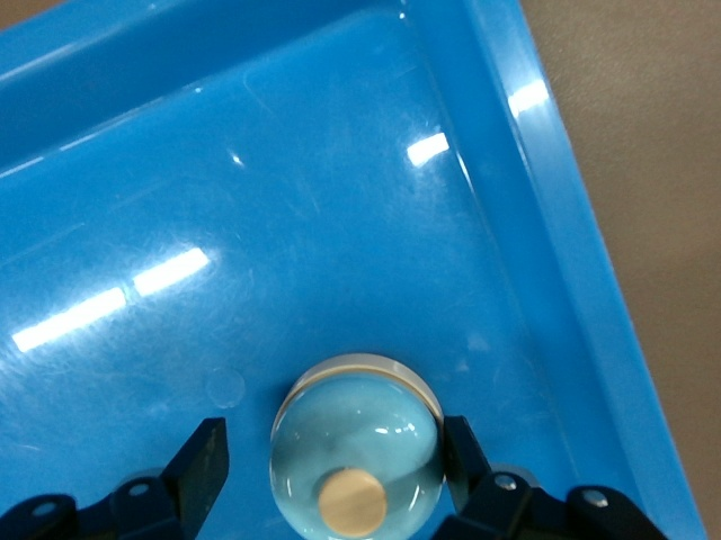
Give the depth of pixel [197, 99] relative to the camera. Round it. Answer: Maybe 16 cm.
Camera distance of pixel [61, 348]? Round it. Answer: Roughly 17 cm from the viewpoint.
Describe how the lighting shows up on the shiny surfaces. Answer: Overhead lights leave bright white reflections on the glossy plastic.
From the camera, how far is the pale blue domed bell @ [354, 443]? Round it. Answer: The camera is 13 cm from the pale blue domed bell @ [354, 443].
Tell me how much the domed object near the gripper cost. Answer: Can't tell from the photo.
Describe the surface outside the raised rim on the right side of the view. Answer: It is a plain brown surface.
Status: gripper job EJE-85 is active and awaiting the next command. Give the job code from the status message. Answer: EJE-85
